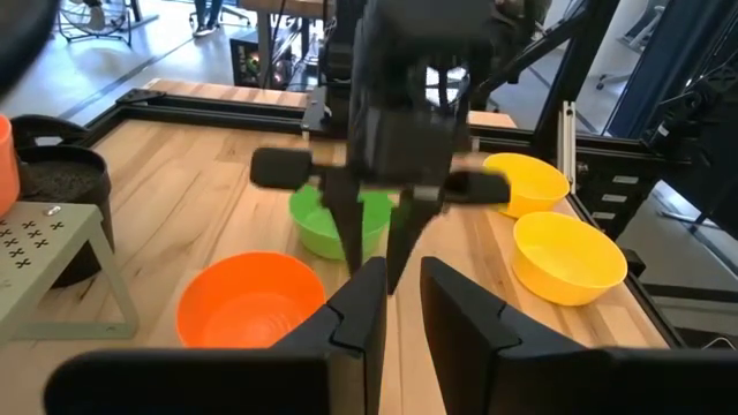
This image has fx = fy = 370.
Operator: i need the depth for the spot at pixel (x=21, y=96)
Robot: The camera is 2586 mm from the spot at pixel (x=21, y=96).
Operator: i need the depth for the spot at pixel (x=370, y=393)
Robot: The camera is 67 mm from the spot at pixel (x=370, y=393).
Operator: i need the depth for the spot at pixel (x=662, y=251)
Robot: The camera is 1972 mm from the spot at pixel (x=662, y=251).
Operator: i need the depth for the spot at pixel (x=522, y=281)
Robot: The camera is 424 mm from the spot at pixel (x=522, y=281).
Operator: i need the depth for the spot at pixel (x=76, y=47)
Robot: The camera is 3504 mm from the spot at pixel (x=76, y=47).
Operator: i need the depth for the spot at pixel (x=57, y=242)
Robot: The camera is 224 mm from the spot at pixel (x=57, y=242).
